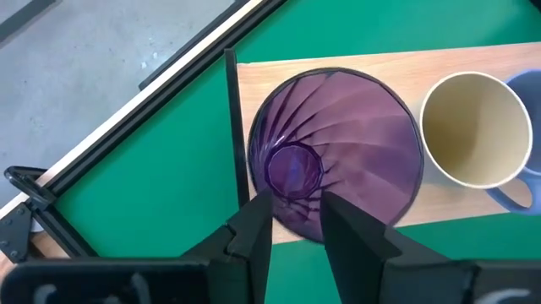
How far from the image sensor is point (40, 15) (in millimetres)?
1445

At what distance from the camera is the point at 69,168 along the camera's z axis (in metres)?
0.409

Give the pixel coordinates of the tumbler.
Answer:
[333,156]

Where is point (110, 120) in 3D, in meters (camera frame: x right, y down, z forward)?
(-0.255, -0.054, 0.426)

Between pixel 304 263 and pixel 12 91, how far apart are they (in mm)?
1758

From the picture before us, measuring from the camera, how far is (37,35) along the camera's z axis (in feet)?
4.695

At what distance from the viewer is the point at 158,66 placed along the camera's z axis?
57.25 inches

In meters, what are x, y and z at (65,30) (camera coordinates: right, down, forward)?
(-1.108, -0.662, 1.445)

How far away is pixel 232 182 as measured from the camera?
0.431m

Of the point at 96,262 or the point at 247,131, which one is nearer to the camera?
the point at 96,262

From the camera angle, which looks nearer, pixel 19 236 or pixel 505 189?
pixel 505 189

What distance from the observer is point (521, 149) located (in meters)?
0.175

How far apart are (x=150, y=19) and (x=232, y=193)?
145.4cm

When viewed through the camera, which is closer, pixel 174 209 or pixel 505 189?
pixel 505 189

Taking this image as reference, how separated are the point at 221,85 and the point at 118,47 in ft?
4.352

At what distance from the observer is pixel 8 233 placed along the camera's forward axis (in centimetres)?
38.3

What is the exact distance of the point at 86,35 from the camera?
4.757ft

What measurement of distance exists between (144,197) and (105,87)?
127.9cm
